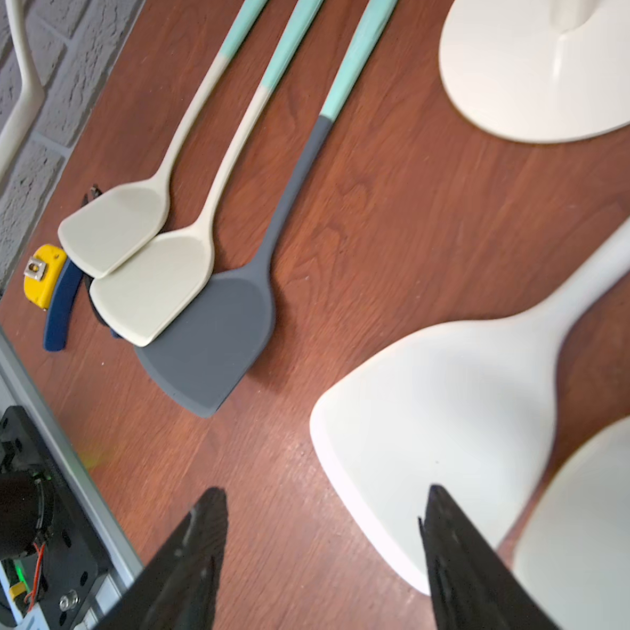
In the gripper frame, the vertical correction needed to align with the green handle near (349,64) is 11.5 centimeters up.
Before approaching the teal handle near (296,38), the arm must first move 2.6 centimeters left and 13.6 centimeters up.
In the photo, the green handle near (349,64) is found to the right of the gripper.
The approach depth from the fingertips to the teal handle near (296,38) is about 27.2 centimeters.
The gripper's remaining advance to be level with the green handle near (349,64) is 22.9 centimeters.
